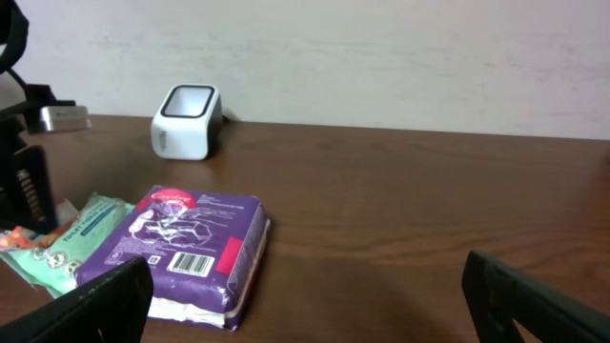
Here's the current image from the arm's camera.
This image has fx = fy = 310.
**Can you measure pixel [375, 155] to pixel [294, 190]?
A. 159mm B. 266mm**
A.

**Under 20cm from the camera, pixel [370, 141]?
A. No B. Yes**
A.

